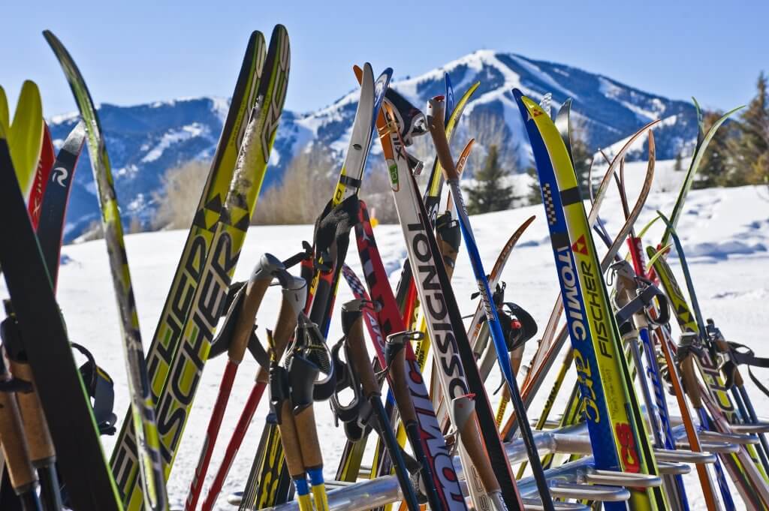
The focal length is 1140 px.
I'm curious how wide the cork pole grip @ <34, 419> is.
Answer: Roughly 0.03m
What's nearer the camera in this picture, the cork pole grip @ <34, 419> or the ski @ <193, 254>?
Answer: The cork pole grip
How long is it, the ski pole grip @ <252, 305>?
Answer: Roughly 0.17m
